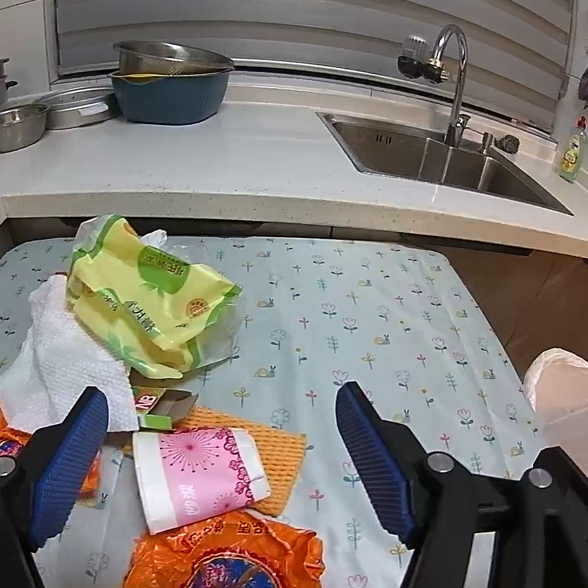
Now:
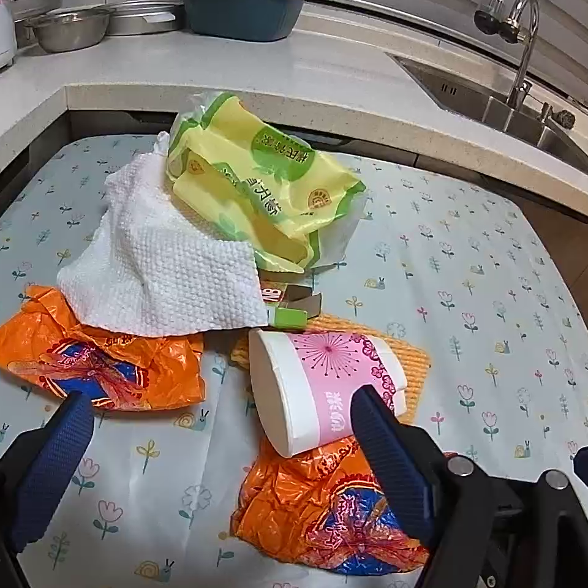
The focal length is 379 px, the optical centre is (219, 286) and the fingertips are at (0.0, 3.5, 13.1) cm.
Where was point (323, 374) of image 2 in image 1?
[180, 469]
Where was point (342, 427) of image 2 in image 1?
[196, 512]
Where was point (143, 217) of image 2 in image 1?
[49, 337]
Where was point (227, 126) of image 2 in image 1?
[117, 248]
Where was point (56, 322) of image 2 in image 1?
out of view
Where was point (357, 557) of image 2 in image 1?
out of view
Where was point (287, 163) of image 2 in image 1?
[168, 277]
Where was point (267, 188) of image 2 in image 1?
[142, 309]
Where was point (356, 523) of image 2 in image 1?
[225, 587]
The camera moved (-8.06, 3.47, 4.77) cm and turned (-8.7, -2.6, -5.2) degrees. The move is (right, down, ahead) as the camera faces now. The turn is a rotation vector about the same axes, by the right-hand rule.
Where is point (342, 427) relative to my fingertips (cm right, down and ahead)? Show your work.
Same point in image 1: (196, 512)
Lens distortion: too large to triangulate
Estimated depth ≈ 18.3 cm
Right of the camera ≈ 6.5 cm
Down from the camera ≈ 7.4 cm
From the fingertips = (right, down, depth) - fingertips = (6.5, 7.4, 18.3) - (0.0, 3.5, 13.1) = (6.5, 3.9, 5.2) cm
Between the fingers? no
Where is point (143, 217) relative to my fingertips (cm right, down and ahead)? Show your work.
Same point in image 1: (49, 337)
Lens distortion: too large to triangulate
Estimated depth ≈ 26.9 cm
Right of the camera ≈ -5.6 cm
Down from the camera ≈ -5.1 cm
From the fingertips = (right, down, depth) - fingertips = (-5.6, -5.1, 26.9) - (0.0, 3.5, 13.1) = (-5.6, -8.6, 13.8) cm
Between the fingers? no
